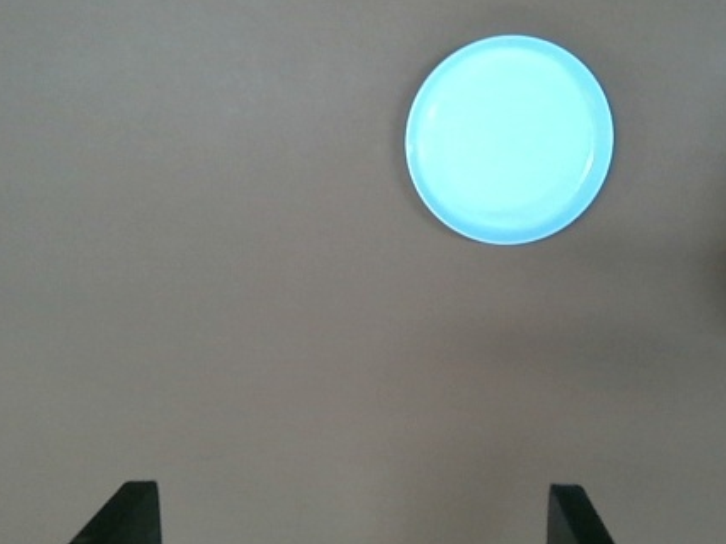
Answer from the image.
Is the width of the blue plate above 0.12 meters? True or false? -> True
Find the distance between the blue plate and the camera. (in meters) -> 0.605 meters
